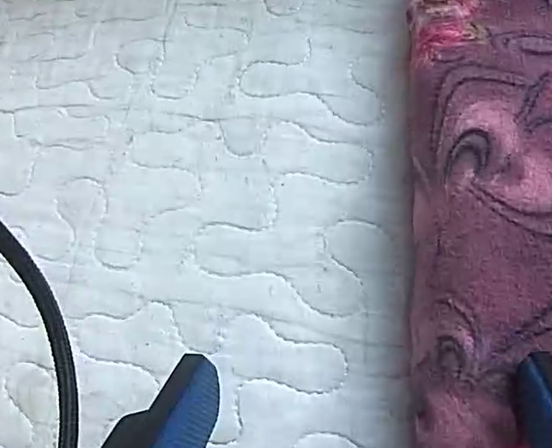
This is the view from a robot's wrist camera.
Along the optical axis, what's the offset from the surface at (x=526, y=224) to the surface at (x=389, y=178)? Answer: Roughly 0.058 m.
Along the optical axis, what's the offset from the surface at (x=221, y=299) to the surface at (x=233, y=112)? Answer: Roughly 0.031 m.
Along the optical axis, what's the offset from the surface at (x=453, y=342) to the surface at (x=92, y=277)? Answer: Roughly 0.058 m.
Is it more than 0.076 m from the camera to the surface at (x=371, y=157)? Answer: Yes.
Give an estimate of the distance between the surface at (x=389, y=178) and the surface at (x=526, y=224). Answer: Roughly 0.065 m.
How far apart are the surface at (x=233, y=112) and the surface at (x=221, y=299) in real space, point to point? Answer: Roughly 0.074 m.
What is the distance between the surface at (x=371, y=157) and the surface at (x=453, y=342), measured point to point? Answer: Roughly 0.084 m.
